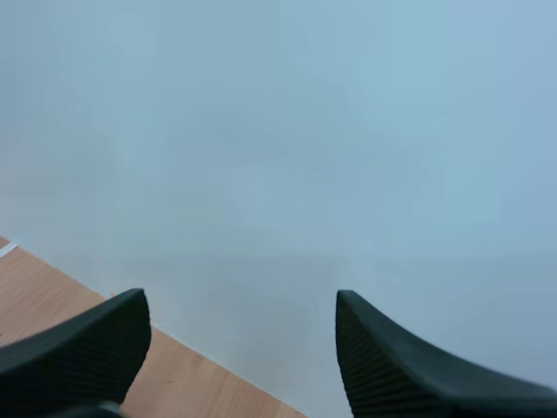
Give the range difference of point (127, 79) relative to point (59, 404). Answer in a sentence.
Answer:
It's 7.4 inches farther away.
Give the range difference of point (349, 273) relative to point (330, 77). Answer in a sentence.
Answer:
It's 3.4 inches farther away.
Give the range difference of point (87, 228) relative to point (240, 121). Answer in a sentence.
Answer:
It's 7.0 inches farther away.
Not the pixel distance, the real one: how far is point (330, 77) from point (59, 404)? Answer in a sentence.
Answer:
The distance is about 7.6 inches.
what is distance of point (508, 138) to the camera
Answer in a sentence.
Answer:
It's about 7.1 inches away.
